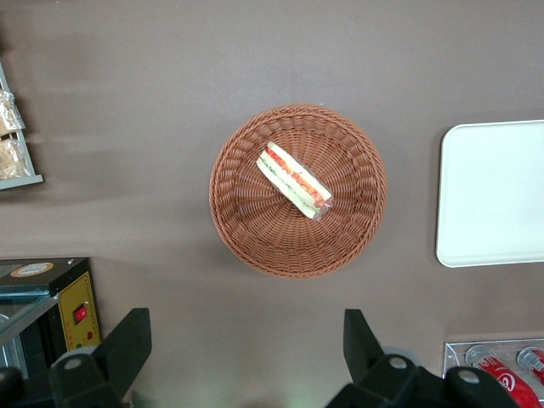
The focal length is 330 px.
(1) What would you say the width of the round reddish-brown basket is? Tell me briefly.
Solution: Probably around 29cm.
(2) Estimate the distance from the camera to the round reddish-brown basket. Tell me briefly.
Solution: Roughly 59cm.
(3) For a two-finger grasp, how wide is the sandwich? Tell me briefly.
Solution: About 5cm across.
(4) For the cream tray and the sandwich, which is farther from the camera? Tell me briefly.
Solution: I'd go with the cream tray.
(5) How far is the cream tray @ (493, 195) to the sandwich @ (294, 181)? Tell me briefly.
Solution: Looks like 39cm.
